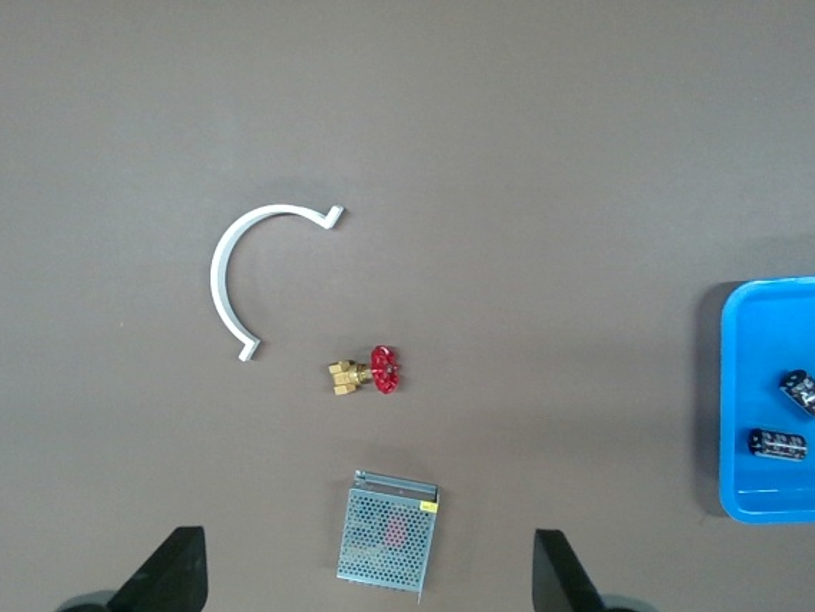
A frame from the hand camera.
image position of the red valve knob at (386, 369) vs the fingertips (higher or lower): higher
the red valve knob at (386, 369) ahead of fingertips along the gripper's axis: 16.8 in
